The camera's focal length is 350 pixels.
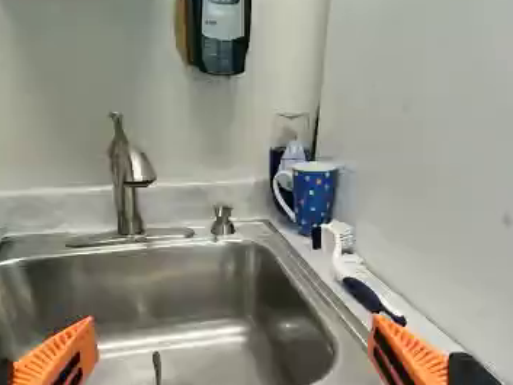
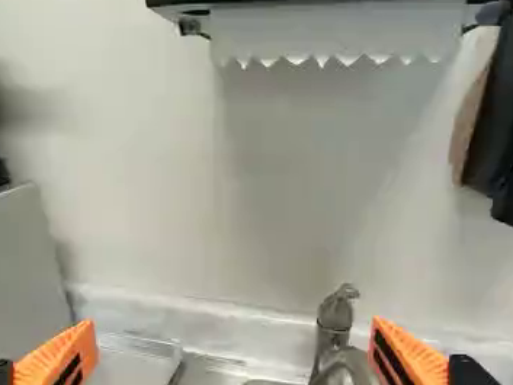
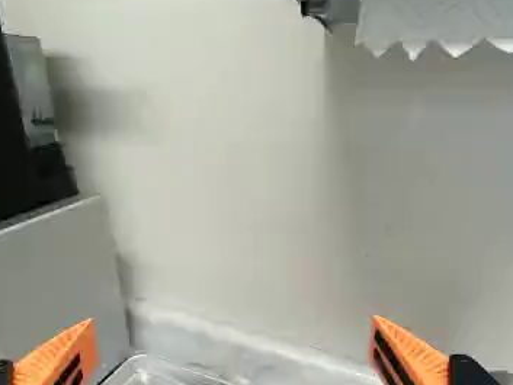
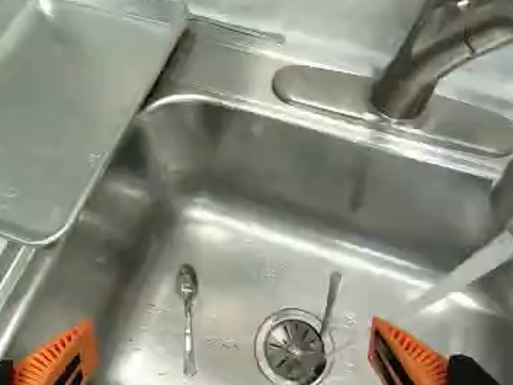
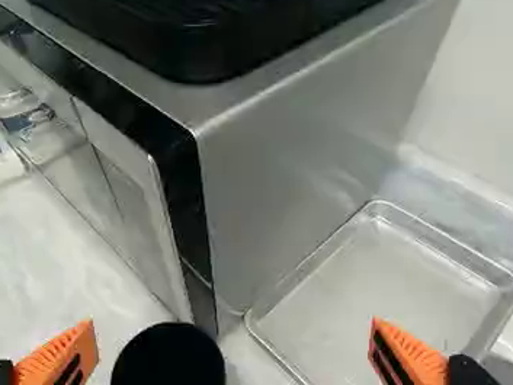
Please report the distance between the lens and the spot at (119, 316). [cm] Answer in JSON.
{"value_cm": 44.4}

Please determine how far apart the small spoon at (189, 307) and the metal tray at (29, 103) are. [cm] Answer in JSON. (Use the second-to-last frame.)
{"value_cm": 32.7}

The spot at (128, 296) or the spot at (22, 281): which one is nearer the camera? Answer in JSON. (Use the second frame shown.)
{"value": "spot at (22, 281)"}

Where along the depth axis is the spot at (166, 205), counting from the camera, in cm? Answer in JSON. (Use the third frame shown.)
{"value_cm": 53.7}

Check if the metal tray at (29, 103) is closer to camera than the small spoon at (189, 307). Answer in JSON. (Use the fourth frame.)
{"value": true}

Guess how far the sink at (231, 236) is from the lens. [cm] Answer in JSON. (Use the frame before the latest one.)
{"value_cm": 53.9}

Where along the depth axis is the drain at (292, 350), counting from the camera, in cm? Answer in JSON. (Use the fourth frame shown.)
{"value_cm": 48.1}

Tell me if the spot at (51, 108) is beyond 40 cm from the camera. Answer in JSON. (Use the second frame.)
{"value": true}

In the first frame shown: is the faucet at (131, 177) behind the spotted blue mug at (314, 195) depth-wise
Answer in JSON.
{"value": false}

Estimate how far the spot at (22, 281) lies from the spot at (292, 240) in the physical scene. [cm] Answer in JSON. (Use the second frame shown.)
{"value_cm": 43.3}

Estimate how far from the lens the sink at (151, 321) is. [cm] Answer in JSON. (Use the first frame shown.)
{"value_cm": 68.1}

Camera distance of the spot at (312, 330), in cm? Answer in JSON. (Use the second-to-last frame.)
{"value_cm": 49.4}

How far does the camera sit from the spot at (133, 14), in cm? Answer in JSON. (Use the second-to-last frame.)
{"value_cm": 45.0}

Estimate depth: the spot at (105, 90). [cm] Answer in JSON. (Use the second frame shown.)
{"value_cm": 55.1}

